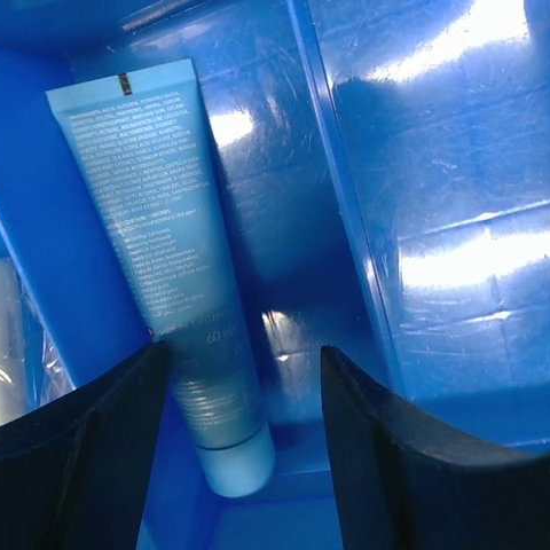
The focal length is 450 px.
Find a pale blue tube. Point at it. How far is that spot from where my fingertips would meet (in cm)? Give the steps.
Where the fingertips would meet: at (242, 352), depth ≈ 14.8 cm
Pale blue tube: at (134, 126), depth ≈ 13.6 cm
Forward = object depth − fingertip depth = 13.6 − 14.8 = -1.2 cm
Right of the fingertips ≈ -3.3 cm
Down from the fingertips ≈ -7.1 cm
Straight-line distance = √(forward² + right² + down²) = √((-1.2)² + (-3.3)² + (-7.1)²) = 7.9 cm
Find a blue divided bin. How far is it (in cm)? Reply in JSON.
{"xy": [422, 159], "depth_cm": 13.9}
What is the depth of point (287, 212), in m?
0.15
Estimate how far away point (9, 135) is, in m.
0.12
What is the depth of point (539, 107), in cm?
12.9
